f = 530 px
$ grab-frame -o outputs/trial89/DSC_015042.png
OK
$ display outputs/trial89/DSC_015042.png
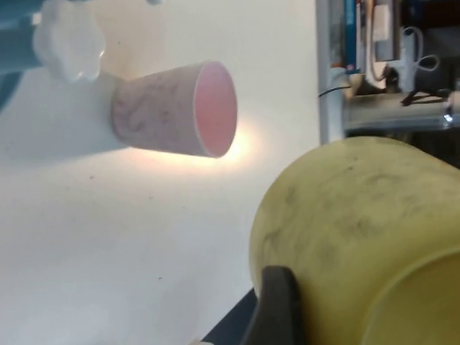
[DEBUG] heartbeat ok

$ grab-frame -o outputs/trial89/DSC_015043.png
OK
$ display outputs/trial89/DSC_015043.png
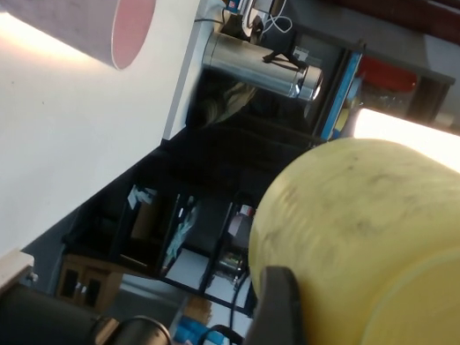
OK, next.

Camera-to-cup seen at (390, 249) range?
0.099 meters
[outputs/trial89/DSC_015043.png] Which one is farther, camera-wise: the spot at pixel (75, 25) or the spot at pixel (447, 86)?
The spot at pixel (447, 86)
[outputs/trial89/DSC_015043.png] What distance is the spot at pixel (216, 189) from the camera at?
1.644 meters
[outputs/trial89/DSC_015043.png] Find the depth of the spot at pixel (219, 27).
1.049 meters
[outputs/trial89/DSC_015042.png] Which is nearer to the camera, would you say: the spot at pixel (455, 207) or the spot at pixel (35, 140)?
The spot at pixel (455, 207)
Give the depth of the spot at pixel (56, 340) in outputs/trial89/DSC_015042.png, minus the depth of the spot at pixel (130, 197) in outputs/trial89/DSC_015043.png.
-1.784 meters
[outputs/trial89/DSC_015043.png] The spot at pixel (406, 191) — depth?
0.113 meters
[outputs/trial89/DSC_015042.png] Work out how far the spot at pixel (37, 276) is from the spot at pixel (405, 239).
0.301 meters
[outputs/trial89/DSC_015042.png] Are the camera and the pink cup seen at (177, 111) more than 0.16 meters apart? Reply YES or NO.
YES
